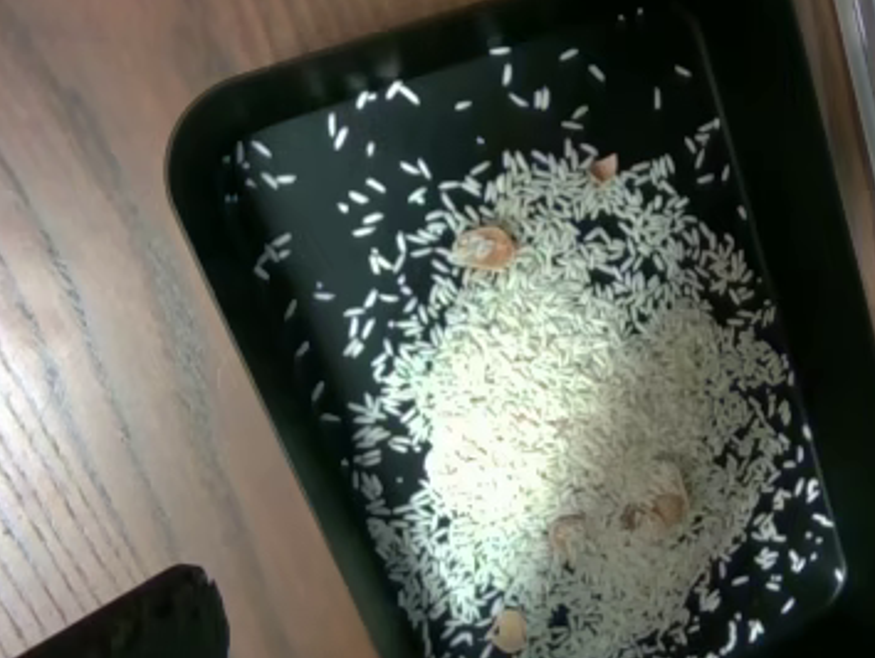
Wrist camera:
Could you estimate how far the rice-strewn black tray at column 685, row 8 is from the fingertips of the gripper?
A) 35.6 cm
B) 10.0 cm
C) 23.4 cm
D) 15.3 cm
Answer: C
